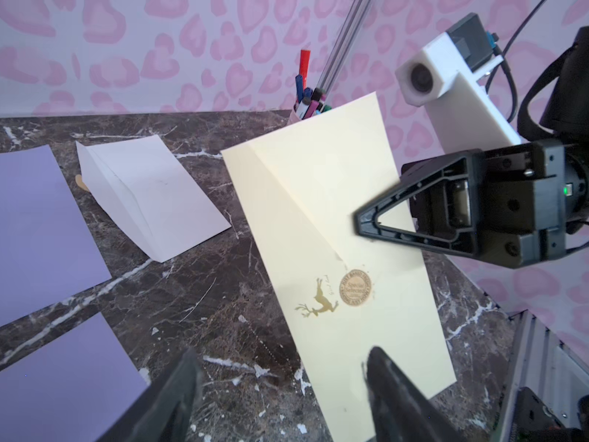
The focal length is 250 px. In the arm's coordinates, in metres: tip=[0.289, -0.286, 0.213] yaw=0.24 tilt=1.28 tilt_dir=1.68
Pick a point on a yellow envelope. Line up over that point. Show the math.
Yellow envelope: pixel (350, 283)
Spot straight below the gripper: (197, 432)
Gap right in the picture ≈ 0.063 m
Gap up in the picture ≈ 0.062 m
Picture right, in the arm's axes = (cos(yaw), sin(yaw)) = (cos(0.24), sin(0.24)) = (0.971, 0.238)
Picture up, in the arm's axes = (-sin(yaw), cos(yaw)) = (-0.238, 0.971)
Move = gap right * picture right + gap up * picture up = 0.063 * (0.971, 0.238) + 0.062 * (-0.238, 0.971) = (0.046, 0.075) m
Target = tip + move = (0.289, -0.286) + (0.046, 0.075) = (0.335, -0.211) m
Length of the move = sqrt(0.046^2 + 0.075^2) = 0.088 m
Lined up already (within 0.02 m)? 0.088 >= 0.02, so no
